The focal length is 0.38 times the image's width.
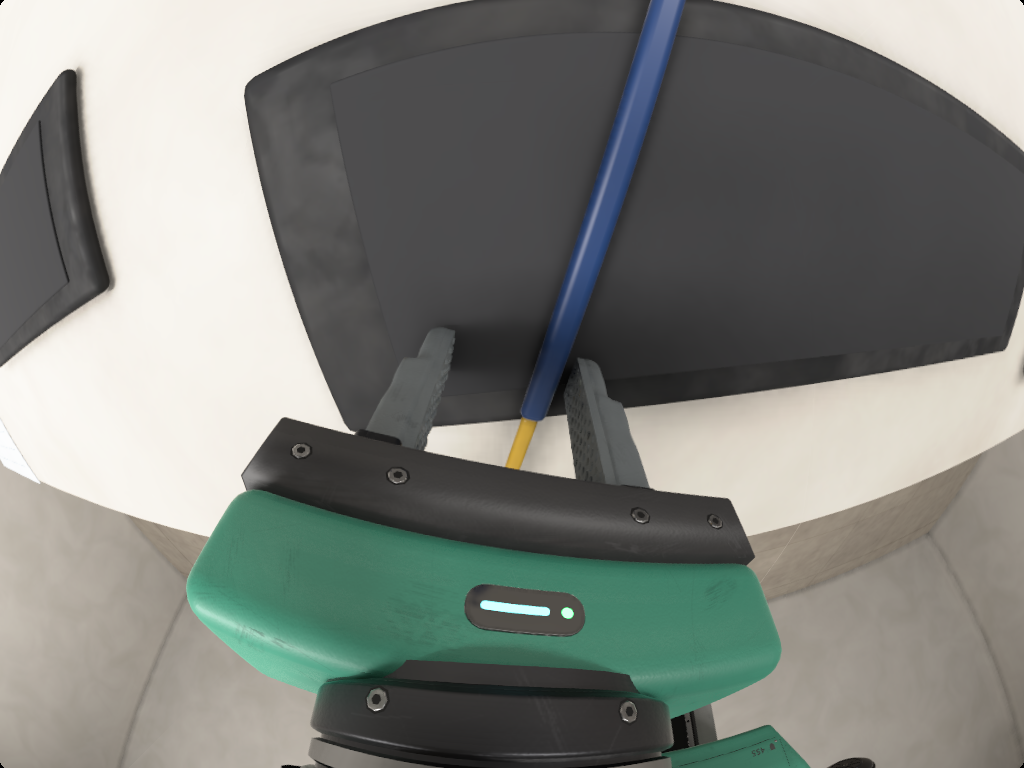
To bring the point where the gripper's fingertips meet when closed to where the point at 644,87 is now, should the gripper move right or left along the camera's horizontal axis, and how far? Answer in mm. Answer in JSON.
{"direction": "right", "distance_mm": 44}

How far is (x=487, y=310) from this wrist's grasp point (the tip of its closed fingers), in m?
0.03

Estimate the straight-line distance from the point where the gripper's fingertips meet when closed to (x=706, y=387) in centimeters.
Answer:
9.6

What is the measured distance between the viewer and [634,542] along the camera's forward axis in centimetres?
6.9

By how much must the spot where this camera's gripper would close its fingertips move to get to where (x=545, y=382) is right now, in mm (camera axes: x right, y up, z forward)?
(14, -8, -5)

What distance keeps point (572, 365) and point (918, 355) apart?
0.25m

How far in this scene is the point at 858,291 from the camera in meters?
0.14

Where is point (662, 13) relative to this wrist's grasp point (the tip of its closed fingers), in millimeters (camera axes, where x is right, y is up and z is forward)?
(51, 117, -85)

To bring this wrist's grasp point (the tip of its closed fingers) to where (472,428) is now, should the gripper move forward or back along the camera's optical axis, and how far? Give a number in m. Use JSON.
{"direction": "forward", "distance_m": 0.047}

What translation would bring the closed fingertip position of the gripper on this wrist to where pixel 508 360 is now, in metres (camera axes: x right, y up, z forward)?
(-0.001, 0.001, -0.001)

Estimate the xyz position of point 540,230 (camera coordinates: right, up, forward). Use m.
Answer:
(0.011, 0.057, 0.134)

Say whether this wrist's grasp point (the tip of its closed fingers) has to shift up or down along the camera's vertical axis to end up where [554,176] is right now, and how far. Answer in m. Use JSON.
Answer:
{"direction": "up", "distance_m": 0.065}

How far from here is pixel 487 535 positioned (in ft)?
0.21

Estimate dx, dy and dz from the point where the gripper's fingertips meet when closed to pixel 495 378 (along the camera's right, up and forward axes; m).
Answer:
(-0.007, -0.006, 0.004)

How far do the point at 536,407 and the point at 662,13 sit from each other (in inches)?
6.56

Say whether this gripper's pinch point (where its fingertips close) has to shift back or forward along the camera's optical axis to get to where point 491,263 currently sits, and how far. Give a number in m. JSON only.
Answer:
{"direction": "back", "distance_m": 0.023}

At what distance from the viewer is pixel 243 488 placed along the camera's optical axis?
0.846ft

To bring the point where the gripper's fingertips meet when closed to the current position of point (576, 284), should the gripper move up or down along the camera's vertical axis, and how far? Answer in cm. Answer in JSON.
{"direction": "up", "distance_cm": 2.8}

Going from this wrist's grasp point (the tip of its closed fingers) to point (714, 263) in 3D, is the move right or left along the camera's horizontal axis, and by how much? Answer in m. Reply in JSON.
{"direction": "right", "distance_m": 0.083}
